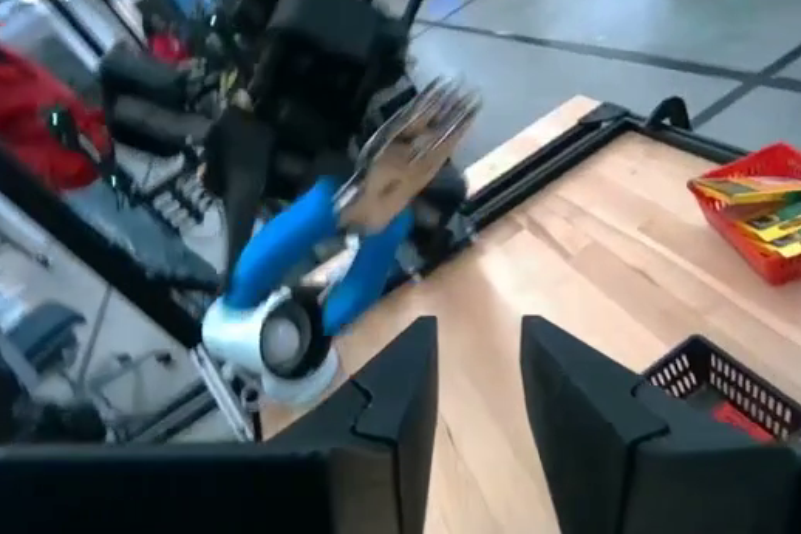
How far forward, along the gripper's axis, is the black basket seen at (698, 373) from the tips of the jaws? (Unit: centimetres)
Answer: approximately 29.0 centimetres
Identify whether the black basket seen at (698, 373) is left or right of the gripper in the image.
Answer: right
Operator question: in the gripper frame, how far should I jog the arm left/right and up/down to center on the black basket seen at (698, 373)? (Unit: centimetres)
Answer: right by 22.5 centimetres, down by 20.7 centimetres
